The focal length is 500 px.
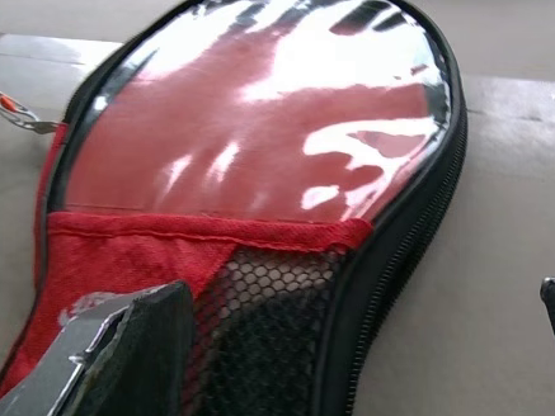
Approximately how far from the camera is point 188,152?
7.77 inches

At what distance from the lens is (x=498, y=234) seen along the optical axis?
0.499 feet

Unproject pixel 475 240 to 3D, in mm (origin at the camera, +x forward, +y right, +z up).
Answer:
(152, 62, -10)

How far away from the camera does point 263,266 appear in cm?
14.2

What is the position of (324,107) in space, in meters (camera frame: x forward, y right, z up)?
(0.198, 0.019, 0.039)

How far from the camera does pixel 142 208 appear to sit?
18.1 centimetres

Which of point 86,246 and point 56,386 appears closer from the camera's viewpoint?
point 56,386

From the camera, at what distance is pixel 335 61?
21.5cm

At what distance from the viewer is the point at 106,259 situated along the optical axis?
17.0 centimetres

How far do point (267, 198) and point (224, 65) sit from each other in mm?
87

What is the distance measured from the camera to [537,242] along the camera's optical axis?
0.487ft

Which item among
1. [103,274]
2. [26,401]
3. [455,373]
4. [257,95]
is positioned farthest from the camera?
[257,95]

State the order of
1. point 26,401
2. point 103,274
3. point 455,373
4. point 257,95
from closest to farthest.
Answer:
point 26,401 → point 455,373 → point 103,274 → point 257,95

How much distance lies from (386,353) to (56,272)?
11.4 centimetres

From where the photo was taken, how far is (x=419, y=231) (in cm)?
15.4

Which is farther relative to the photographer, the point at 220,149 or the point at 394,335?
the point at 220,149

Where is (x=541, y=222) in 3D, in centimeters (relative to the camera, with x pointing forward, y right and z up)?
(15.3, 8.3, -0.4)

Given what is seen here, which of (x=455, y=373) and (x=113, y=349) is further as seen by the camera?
(x=455, y=373)

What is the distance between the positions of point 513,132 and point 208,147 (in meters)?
0.11

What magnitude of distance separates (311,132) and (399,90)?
3.9 centimetres

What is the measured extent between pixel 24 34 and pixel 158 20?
0.09m

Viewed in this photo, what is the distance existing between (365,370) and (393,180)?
6.5cm

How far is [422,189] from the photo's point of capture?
0.521 feet
